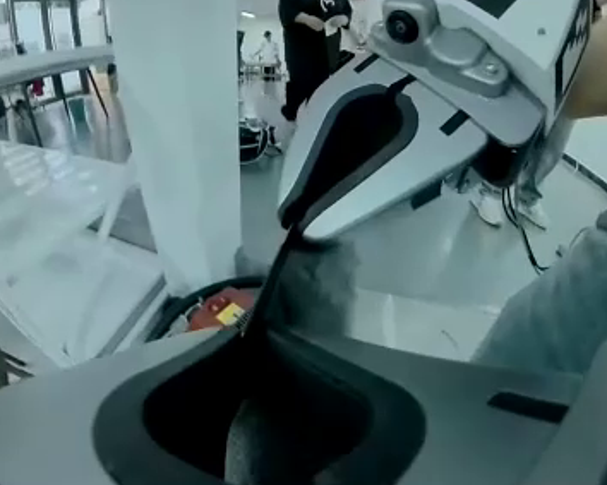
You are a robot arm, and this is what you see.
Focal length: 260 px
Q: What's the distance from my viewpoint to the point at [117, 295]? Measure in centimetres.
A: 79.9 centimetres
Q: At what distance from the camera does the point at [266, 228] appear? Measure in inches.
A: 43.3 inches
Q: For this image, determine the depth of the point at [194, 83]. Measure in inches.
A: 17.8 inches
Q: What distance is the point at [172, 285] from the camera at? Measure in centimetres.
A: 90.1 centimetres
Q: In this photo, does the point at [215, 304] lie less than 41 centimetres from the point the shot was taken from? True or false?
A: False
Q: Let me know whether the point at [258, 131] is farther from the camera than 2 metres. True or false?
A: False
